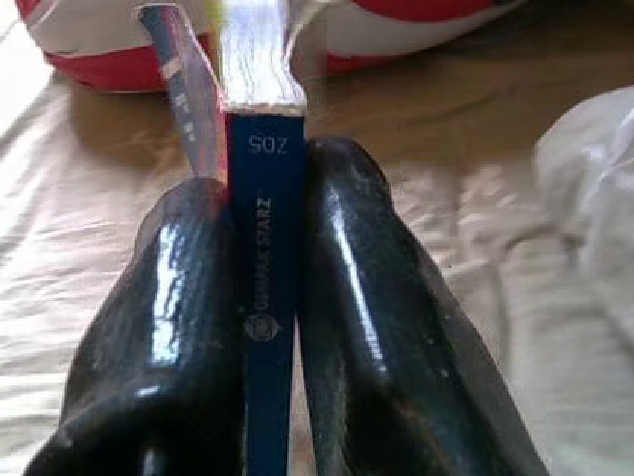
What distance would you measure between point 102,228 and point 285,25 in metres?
0.511

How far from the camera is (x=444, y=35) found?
596 millimetres

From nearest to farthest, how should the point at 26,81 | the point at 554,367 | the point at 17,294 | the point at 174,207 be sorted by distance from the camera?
the point at 174,207, the point at 554,367, the point at 17,294, the point at 26,81

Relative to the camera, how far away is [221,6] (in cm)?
11.2

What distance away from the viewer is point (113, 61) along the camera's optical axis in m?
0.610

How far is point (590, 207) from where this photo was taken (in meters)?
0.442

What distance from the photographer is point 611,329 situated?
0.442m

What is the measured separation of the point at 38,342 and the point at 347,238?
19.63 inches

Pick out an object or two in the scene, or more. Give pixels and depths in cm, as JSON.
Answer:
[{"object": "book", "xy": [266, 285], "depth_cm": 9.0}]

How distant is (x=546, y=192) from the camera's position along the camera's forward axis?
1.616ft

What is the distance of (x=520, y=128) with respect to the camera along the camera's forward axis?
56.5 centimetres

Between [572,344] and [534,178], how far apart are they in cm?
15.2

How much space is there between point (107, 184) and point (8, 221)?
0.356 ft

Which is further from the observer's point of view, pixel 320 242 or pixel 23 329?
pixel 23 329

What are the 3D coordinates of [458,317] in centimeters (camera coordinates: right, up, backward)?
(1.5, -0.8, -6.7)

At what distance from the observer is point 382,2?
0.545 m

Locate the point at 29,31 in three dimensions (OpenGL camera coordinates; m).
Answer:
(-0.322, 0.230, -0.630)

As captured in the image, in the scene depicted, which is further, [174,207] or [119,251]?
[119,251]
